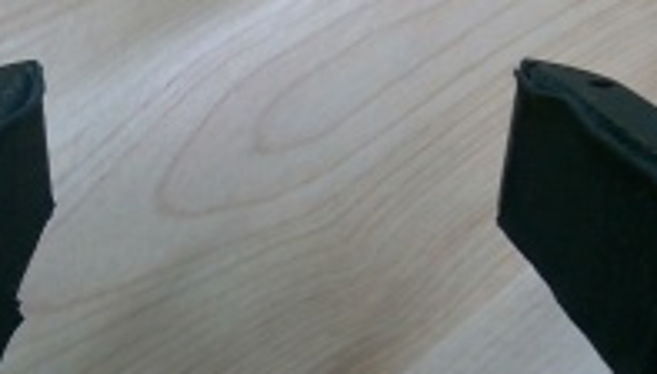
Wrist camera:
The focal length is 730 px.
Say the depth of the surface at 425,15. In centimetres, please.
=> 15.6 cm.
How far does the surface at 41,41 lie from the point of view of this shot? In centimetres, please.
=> 13.9 cm or so.
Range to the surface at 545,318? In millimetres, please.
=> 136 mm, roughly.
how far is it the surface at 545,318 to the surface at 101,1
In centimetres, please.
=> That's roughly 10.5 cm.
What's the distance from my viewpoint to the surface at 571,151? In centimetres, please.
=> The depth is 9.2 cm.
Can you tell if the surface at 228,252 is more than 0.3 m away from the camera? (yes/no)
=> no
